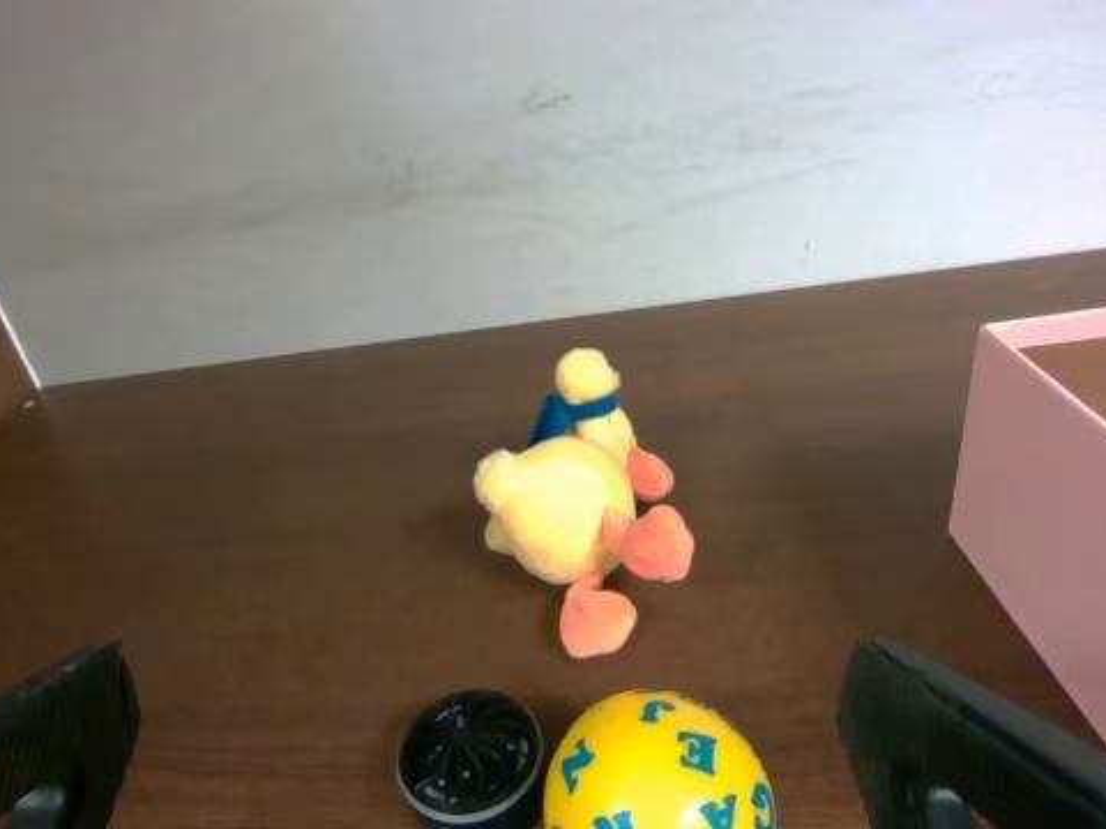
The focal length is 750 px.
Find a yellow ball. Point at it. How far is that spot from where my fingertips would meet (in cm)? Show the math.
Where the fingertips would meet: pixel (486, 680), depth ≈ 9.5 cm
Yellow ball: pixel (657, 767), depth ≈ 20.9 cm
Ahead = object depth − fingertip depth = 20.9 − 9.5 = 11.4 cm
Right of the fingertips ≈ 4.7 cm
Down from the fingertips ≈ 6.5 cm
Total distance = √(ahead² + right² + down²) = √(11.4² + 4.7² + 6.5²) = 13.9 cm
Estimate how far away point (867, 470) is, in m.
0.385
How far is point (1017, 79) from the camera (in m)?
0.510
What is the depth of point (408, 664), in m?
0.329
